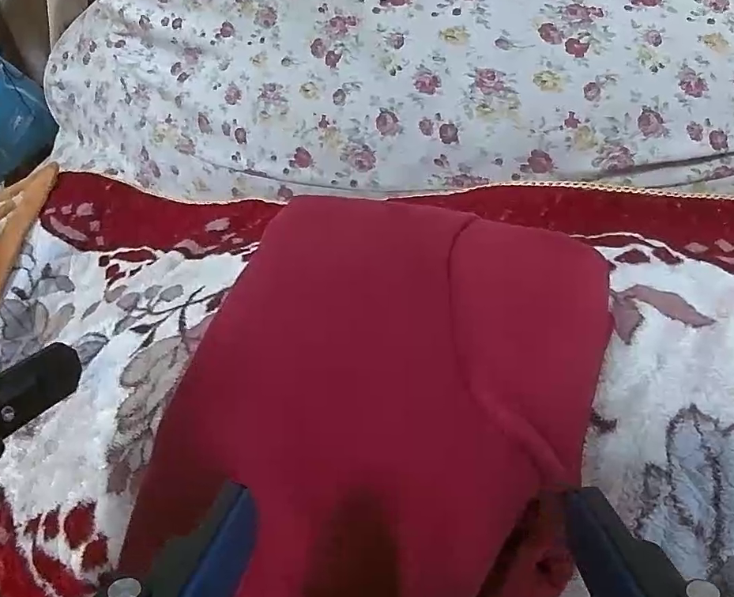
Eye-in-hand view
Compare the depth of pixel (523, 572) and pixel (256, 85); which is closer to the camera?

Pixel (523, 572).

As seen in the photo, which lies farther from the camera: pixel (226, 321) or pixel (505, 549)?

Pixel (226, 321).

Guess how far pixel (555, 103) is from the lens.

15.8 inches.

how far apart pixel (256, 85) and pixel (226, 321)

16.3 inches.

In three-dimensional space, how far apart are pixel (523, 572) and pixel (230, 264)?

14.8 inches.

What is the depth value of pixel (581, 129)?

15.7 inches.

